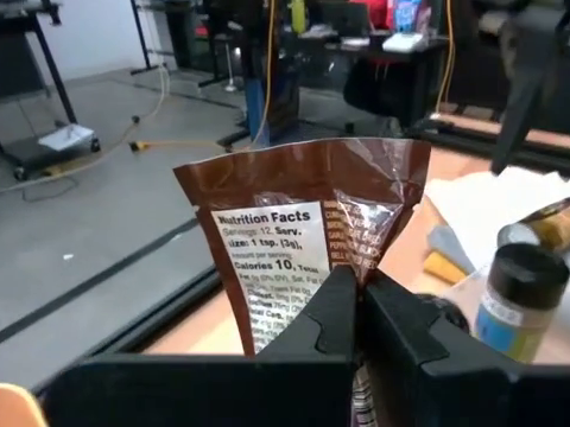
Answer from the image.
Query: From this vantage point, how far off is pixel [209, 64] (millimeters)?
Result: About 4736 millimeters.
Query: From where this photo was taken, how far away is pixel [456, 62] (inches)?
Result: Looks like 89.5 inches.
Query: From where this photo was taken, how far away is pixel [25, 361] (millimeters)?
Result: The camera is 1409 millimeters from pixel [25, 361].
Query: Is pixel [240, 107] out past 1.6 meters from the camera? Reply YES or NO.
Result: YES
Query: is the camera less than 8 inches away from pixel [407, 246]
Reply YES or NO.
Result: NO
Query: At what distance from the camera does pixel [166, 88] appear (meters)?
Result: That's 4.601 meters.
